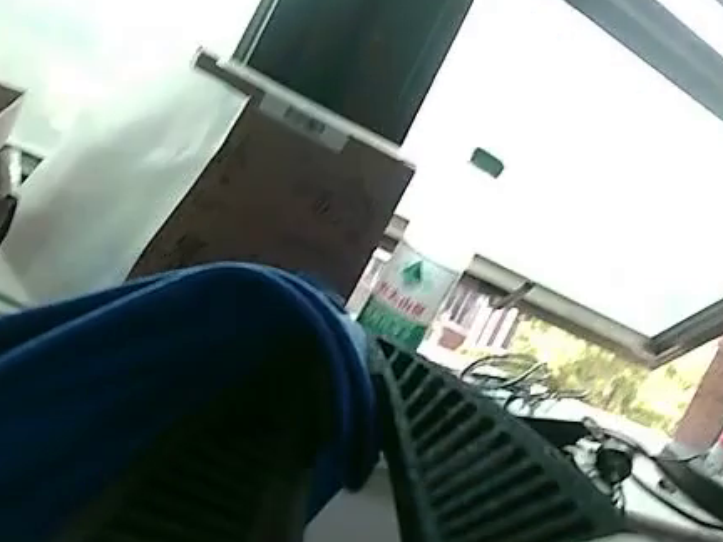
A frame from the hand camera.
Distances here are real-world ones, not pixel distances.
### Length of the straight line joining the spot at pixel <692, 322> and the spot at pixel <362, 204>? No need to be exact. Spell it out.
one hundred five centimetres

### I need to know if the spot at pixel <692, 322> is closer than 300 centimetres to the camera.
yes

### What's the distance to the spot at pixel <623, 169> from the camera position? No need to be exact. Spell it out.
one hundred eleven centimetres

